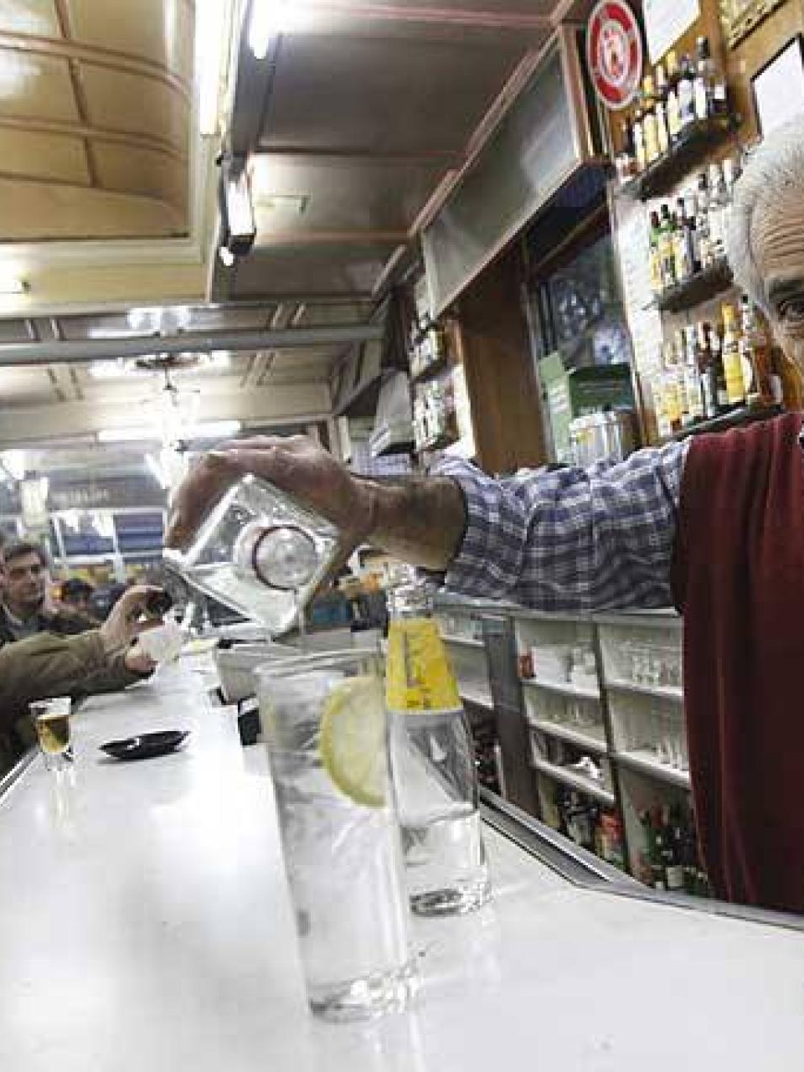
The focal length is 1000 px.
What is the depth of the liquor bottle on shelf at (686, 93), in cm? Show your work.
Edge pixels: (684, 64), (690, 123)
Physical span ≈ 16.7 cm
Apparent span = √((690 - 684)² + (123 - 64)²) = 59 px
Depth = focal length × physical span / apparent span = 1000 × 16.7 / 59 = 283.1 cm
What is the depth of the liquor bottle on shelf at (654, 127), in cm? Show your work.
Edge pixels: (652, 101), (657, 160)
Physical span ≈ 18.0 cm
Apparent span = √((657 - 652)² + (160 - 101)²) = 59 px
Depth = focal length × physical span / apparent span = 1000 × 18.0 / 59 = 305.1 cm
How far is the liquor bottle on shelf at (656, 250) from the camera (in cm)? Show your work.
Edge pixels: (658, 206), (658, 291)
Physical span ≈ 26.5 cm
Apparent span = 291 - 206 = 85 px
Depth = focal length × physical span / apparent span = 1000 × 26.5 / 85 = 311.8 cm
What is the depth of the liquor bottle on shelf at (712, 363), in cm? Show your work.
Edge pixels: (706, 322), (715, 414)
Physical span ≈ 27.4 cm
Apparent span = √((715 - 706)² + (414 - 322)²) = 92 px
Depth = focal length × physical span / apparent span = 1000 × 27.4 / 92 = 297.8 cm
